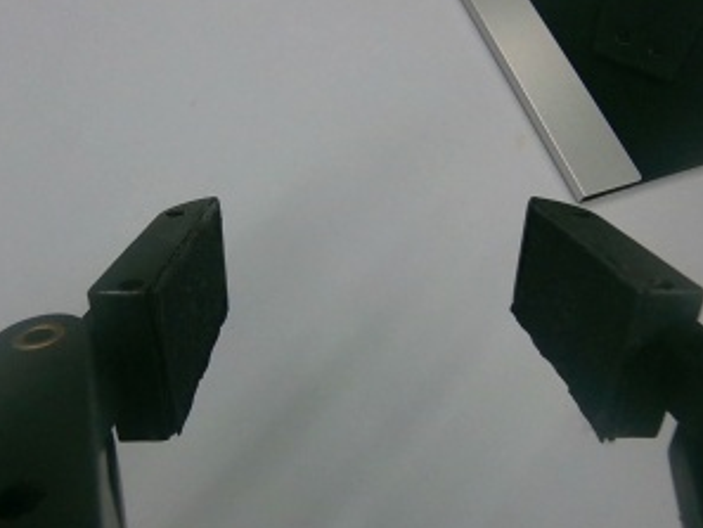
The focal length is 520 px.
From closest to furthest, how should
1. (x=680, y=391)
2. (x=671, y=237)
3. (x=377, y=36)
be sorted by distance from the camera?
(x=680, y=391), (x=671, y=237), (x=377, y=36)

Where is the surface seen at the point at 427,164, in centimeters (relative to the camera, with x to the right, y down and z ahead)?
(3.3, -4.4, 22.8)

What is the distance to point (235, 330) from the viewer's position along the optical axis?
195mm

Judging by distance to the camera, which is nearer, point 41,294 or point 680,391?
point 680,391

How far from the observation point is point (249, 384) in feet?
0.615

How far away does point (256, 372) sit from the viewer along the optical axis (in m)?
0.189

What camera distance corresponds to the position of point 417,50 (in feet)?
0.834

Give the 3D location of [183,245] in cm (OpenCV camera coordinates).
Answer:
(-2.8, -0.3, 8.5)

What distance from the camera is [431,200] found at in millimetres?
221

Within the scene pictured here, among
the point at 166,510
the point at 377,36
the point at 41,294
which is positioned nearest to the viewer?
the point at 166,510

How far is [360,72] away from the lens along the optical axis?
0.812 ft

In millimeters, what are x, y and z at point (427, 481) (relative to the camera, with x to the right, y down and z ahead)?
(26, 75, 177)

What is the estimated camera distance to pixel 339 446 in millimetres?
180

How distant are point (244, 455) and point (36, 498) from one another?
0.135 meters

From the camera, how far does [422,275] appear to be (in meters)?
0.207

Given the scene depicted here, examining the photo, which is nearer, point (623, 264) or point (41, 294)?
point (623, 264)

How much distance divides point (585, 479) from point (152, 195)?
7.85 inches

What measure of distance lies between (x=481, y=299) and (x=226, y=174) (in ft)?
0.393

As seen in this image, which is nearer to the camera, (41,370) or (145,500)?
(41,370)

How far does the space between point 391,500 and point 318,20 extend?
224 millimetres

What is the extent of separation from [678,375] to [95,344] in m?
0.084

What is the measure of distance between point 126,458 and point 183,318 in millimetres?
121

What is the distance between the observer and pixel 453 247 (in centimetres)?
21.3
